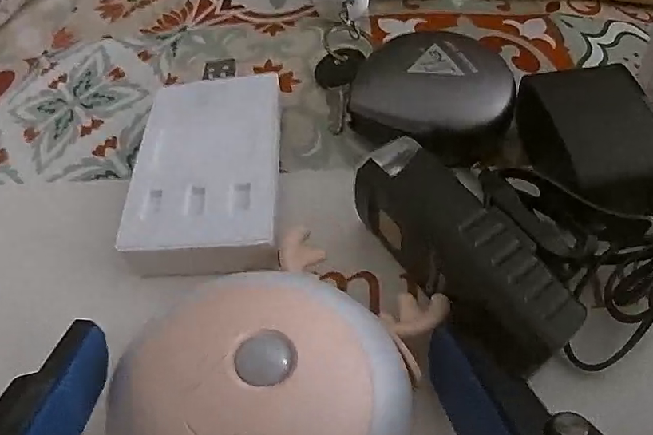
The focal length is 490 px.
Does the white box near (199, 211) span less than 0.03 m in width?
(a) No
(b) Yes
a
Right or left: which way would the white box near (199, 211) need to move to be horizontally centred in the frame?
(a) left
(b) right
b
